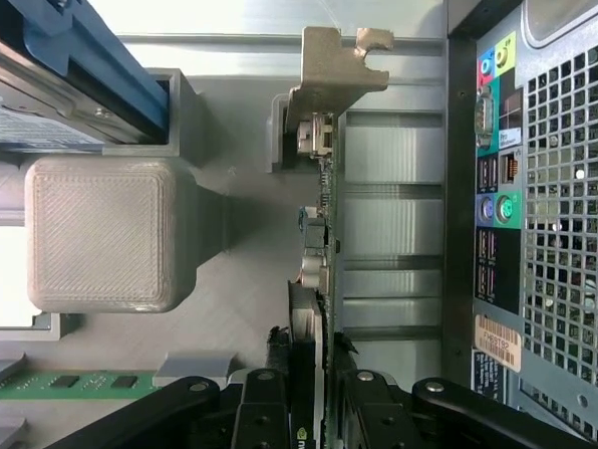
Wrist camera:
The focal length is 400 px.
**The spot at 85,53 — depth in mm?**
~98 mm.

**the depth at the spot at 495,163 in mm?**
~187 mm.

**Tell me the depth offset from the spot at 216,442 to the spot at 56,128. (Unit: mm)**
~51 mm.

**Where along the depth axis is the spot at 549,435, counting from the camera in mm?**
~81 mm.

